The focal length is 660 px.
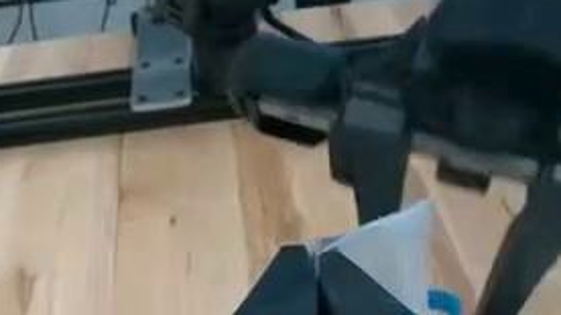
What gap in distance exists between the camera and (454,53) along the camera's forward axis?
0.677ft

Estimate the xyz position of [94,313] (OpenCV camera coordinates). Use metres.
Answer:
(-0.116, 0.097, 0.402)

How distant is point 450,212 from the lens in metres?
0.454

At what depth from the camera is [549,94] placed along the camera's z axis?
0.686ft

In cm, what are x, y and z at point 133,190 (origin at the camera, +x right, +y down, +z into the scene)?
(-11.1, 2.5, 49.2)

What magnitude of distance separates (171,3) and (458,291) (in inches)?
11.84

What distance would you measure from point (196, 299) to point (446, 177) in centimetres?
20.4

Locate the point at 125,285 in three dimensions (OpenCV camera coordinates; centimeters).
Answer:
(-10.0, 8.2, 41.9)

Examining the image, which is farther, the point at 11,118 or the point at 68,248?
the point at 11,118

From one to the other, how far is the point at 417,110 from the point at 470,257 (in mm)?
219

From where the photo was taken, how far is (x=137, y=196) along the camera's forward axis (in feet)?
1.594

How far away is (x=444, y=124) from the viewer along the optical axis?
23.2 cm

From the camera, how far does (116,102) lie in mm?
572

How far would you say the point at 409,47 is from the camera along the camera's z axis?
23.2 cm

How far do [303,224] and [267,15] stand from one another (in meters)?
0.181

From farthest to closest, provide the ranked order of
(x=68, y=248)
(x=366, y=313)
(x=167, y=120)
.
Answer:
(x=167, y=120) → (x=68, y=248) → (x=366, y=313)

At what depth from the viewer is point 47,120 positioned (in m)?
0.542

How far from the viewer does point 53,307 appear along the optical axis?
40.8cm

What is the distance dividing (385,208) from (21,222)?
32.8cm

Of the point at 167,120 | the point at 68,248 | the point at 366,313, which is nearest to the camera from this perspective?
the point at 366,313
